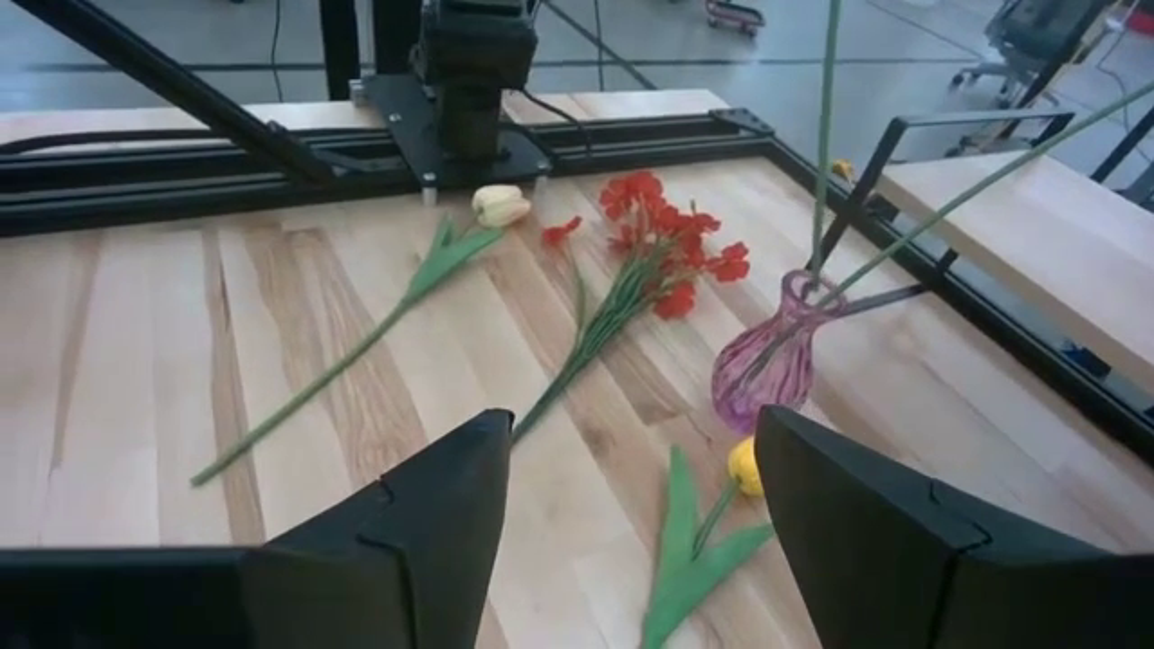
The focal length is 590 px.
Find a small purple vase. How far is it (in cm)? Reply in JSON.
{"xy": [779, 386], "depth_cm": 37.2}
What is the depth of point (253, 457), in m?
0.31
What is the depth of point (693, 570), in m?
0.30
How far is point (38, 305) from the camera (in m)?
0.36
